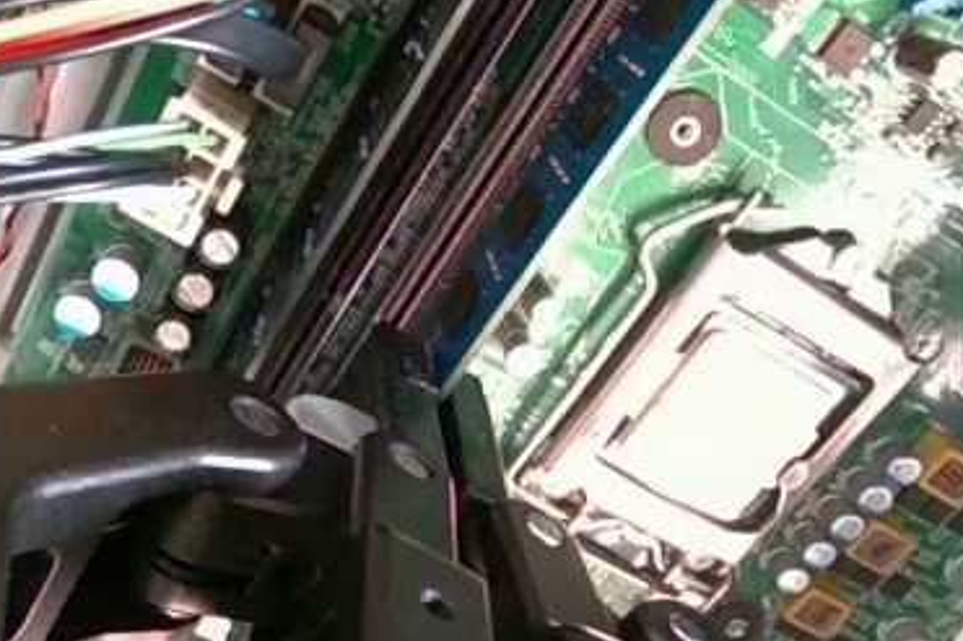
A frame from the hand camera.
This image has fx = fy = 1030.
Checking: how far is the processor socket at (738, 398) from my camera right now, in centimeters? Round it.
about 18 cm

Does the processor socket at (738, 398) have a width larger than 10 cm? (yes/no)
no

